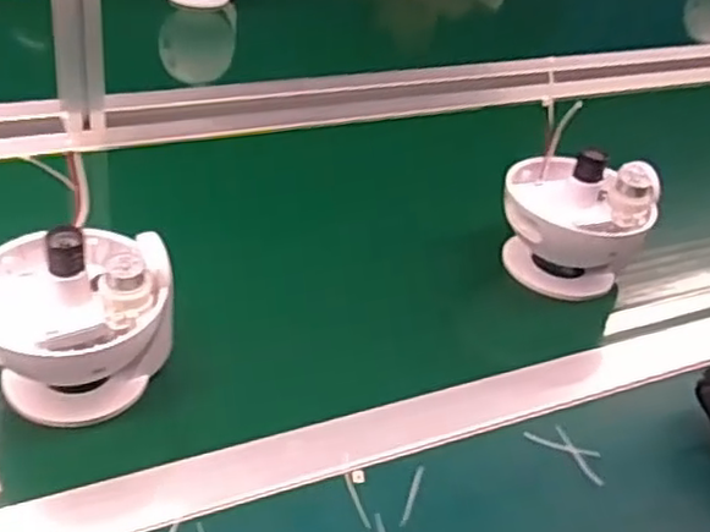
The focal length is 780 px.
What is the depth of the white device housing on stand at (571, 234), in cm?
64.2
